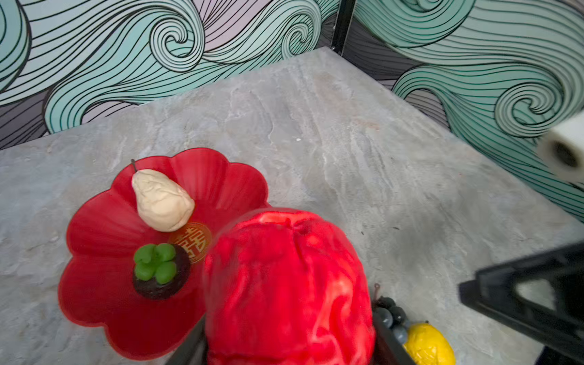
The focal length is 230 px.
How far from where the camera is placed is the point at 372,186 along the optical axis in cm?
42.0

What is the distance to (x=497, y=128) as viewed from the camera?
1.734 feet

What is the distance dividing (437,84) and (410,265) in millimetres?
460

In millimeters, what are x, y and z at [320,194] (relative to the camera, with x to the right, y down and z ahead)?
(49, 20, 398)

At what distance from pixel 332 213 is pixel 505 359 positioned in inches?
10.75

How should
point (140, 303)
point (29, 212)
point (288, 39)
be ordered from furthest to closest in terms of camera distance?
point (288, 39) → point (29, 212) → point (140, 303)

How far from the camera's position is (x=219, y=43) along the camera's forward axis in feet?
1.760

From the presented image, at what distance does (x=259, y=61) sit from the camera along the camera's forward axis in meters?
0.629

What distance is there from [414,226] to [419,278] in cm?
8.2

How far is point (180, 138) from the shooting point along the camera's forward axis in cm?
43.6

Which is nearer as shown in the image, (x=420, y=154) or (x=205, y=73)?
(x=420, y=154)

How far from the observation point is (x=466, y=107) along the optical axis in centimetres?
55.9

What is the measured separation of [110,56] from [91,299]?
1.318 feet

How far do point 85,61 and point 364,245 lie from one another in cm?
56.2

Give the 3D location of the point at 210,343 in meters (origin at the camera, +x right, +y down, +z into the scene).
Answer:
(-0.025, 0.045, 0.066)

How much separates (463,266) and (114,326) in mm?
457

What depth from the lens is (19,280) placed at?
271mm

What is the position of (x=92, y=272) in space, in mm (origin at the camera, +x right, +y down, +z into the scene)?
(-230, 97, 255)

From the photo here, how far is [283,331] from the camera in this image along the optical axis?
5.9 cm

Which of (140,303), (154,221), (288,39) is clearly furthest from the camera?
(288,39)

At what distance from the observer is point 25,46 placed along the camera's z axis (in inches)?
13.82

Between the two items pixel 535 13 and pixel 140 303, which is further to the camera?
pixel 535 13

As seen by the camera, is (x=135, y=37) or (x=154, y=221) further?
(x=135, y=37)
